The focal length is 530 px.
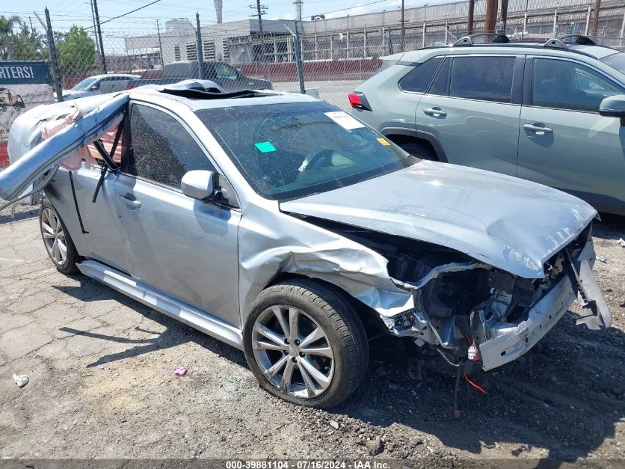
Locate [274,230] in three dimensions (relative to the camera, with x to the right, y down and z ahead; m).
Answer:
(-0.22, -0.03, 3.07)

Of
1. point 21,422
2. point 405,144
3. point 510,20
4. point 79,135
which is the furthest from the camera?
point 510,20

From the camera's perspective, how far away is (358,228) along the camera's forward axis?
299cm

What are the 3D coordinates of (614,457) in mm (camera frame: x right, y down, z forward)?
(1502, 1109, 2654)

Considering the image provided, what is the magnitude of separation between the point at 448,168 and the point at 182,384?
2.44 m

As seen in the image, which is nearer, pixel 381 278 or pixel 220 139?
pixel 381 278

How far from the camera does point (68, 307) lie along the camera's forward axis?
183 inches

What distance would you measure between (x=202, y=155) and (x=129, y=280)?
1.34m

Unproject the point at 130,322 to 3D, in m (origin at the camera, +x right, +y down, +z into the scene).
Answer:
(-1.48, 0.71, 4.32)

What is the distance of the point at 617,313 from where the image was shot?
4.07m

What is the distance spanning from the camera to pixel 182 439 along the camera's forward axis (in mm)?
2942

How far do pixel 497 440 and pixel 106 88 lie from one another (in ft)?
55.5

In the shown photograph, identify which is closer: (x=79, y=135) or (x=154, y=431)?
(x=154, y=431)

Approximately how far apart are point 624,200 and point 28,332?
5.61 metres

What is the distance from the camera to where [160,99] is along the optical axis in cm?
394

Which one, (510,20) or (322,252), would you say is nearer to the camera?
(322,252)

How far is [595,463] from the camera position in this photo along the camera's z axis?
2620mm

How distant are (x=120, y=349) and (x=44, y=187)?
177 cm

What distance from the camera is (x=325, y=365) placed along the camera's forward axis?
308cm

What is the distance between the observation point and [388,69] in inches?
271

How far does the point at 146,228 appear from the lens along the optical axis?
12.4 ft

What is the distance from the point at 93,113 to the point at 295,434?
276 cm

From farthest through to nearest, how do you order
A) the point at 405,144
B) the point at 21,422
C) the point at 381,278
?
the point at 405,144 > the point at 21,422 > the point at 381,278
